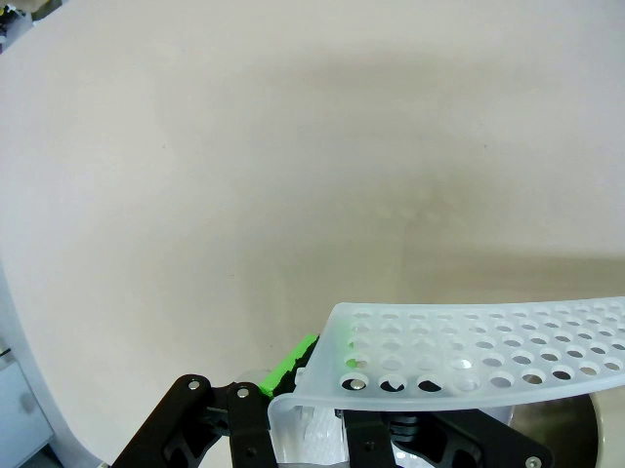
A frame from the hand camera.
(1) Need depth of the lattice wall located at (x=469, y=352) from the camera. (Unit: m)
Solution: ~0.106 m
(2) Need depth of point (x=79, y=266) from the camera. (Unit: m)
Solution: ~0.262 m
(3) Need depth of point (x=520, y=250) from the camera. (Unit: m)
Solution: ~0.155 m
(4) Need depth of point (x=108, y=150) from the camera. (Unit: m)
Solution: ~0.215 m
(5) Need depth of point (x=77, y=96) from the camera. (Unit: m)
Solution: ~0.212 m
